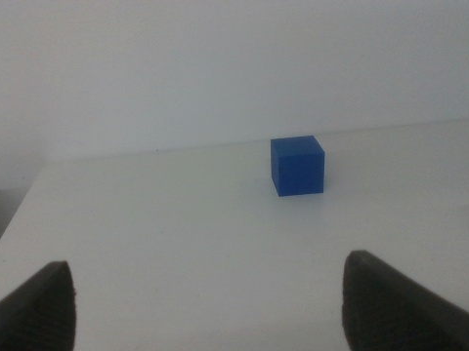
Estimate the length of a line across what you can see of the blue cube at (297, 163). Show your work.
Physical size ≈ 6.6 cm
Edge pixels: (295, 138), (301, 194)
Size in the image = √((301 - 295)² + (194 - 138)²) = 56 px
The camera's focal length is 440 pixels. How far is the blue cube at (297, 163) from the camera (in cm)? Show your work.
Depth = focal length · physical size / size in the image = 440 · 6.6 / 56 = 51.9 cm
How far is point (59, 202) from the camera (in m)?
0.536
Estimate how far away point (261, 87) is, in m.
0.605
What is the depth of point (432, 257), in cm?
37.9
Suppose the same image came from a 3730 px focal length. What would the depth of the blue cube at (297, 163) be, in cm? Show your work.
Depth = focal length · physical size / size in the image = 3730 · 6.6 / 56 = 439.6 cm
